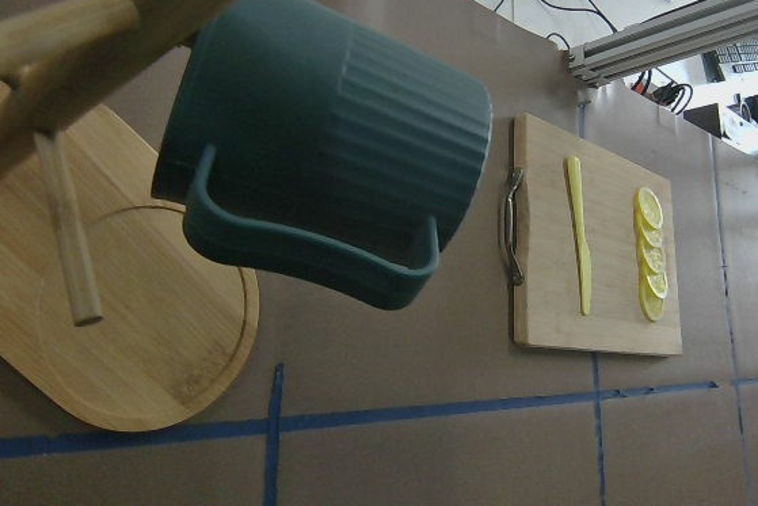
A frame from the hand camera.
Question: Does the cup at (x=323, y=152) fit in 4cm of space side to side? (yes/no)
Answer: No.

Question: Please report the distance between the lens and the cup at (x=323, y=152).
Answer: Approx. 0.191m.

